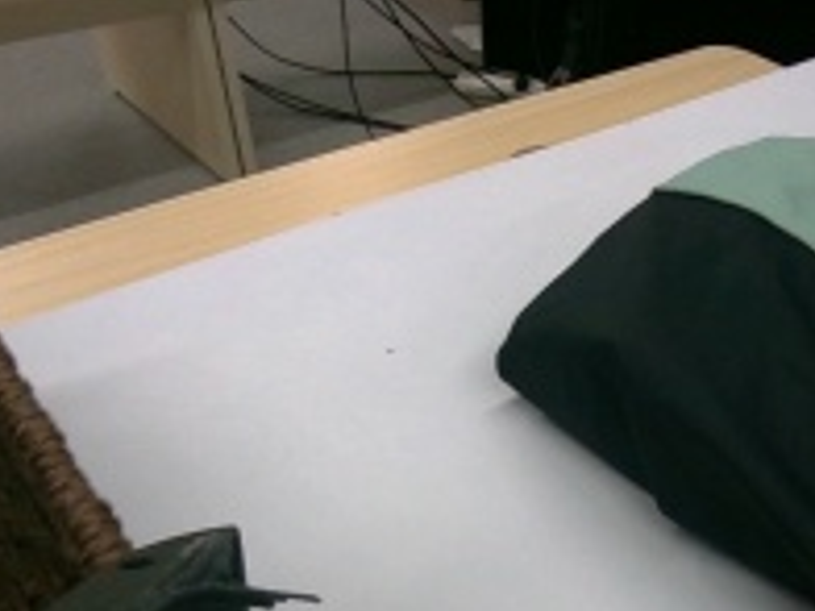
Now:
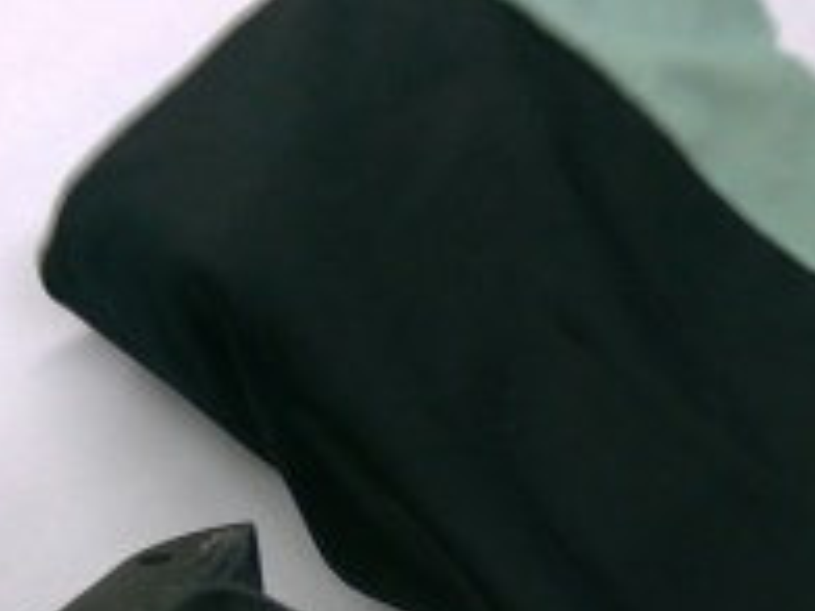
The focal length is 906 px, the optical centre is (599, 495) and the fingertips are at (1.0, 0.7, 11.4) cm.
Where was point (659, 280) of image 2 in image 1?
out of view
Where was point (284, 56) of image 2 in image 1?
[635, 247]
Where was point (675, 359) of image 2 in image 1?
out of view
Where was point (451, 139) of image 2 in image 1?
[726, 283]
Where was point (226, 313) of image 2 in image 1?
[612, 368]
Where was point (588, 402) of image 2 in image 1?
[807, 410]
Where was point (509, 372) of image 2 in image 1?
[764, 394]
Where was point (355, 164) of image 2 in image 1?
[676, 296]
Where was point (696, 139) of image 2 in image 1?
out of view
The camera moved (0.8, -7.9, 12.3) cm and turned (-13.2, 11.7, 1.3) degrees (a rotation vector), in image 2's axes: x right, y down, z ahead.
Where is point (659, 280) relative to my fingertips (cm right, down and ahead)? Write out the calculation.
Same point in image 1: out of view, so can't triangulate
Estimated depth ≈ 17.5 cm
Right of the camera = (x − centre x) × depth ÷ focal length = (659 − 599) × 17.5 ÷ 906 = 1.2 cm
Down from the camera = (y − centre y) × depth ÷ focal length = (280 − 495) × 17.5 ÷ 906 = -4.2 cm
From the fingertips = (right, down, depth) − fingertips = (1.2, -4.2, 17.5) − (1.0, 0.7, 11.4) = (0.2, -4.9, 6.1) cm
Would closing now pinch that exact spot? no
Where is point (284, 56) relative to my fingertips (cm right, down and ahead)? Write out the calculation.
Same point in image 1: (635, 247)
Lens distortion: small
With the camera's turn undone = (635, 247) rotated by (13.2, -11.7, -1.3) degrees = (433, -2)
Parallax in x = 433 − 284 = 149 px
Pixels from centre = 433 − 599 = -166 px
Depth = (focal length × move right − pixels from centre × move ahead) ÷ parallax = (906 × 0.8 − (-166) × 12.3) ÷ 149 = (724.8 − (-2041.8)) ÷ 149 = 2766.6 ÷ 149 = 18.6 cm
Right of the camera ≈ -6.5 cm
Down from the camera ≈ -9.1 cm
From the fingertips = (right, down, depth) − fingertips = (-6.5, -9.1, 18.6) − (1.0, 0.7, 11.4) = (-7.5, -9.8, 7.2) cm
Would closing now pinch that exact spot? no
